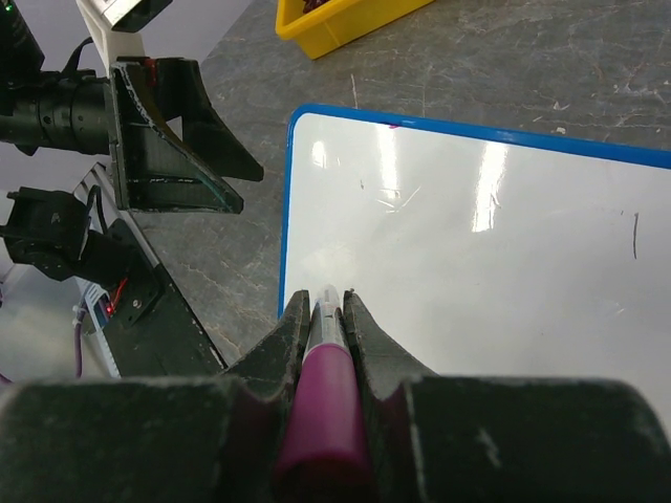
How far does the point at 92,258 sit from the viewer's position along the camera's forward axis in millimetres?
497

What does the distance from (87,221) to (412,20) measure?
454 millimetres

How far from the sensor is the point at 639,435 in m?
0.033

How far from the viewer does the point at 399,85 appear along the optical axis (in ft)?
1.454

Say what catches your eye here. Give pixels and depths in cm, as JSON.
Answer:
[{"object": "pink marker", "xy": [321, 388], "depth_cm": 7.5}]

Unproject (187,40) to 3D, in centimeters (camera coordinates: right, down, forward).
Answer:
(-26.9, -38.9, 74.6)

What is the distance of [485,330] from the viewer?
0.212 m

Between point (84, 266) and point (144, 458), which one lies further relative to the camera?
point (84, 266)

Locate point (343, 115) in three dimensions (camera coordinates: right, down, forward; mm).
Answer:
(6, -84, 252)

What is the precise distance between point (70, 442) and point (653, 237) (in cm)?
18.9

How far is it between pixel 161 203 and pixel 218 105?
0.370m

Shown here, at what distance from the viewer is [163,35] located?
719mm

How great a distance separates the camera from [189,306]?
0.475m

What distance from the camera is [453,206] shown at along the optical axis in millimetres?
213

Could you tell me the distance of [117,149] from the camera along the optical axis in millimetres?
277

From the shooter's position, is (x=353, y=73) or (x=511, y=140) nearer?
(x=511, y=140)

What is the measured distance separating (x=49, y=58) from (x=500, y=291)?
0.764 meters

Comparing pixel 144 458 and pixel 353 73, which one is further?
pixel 353 73
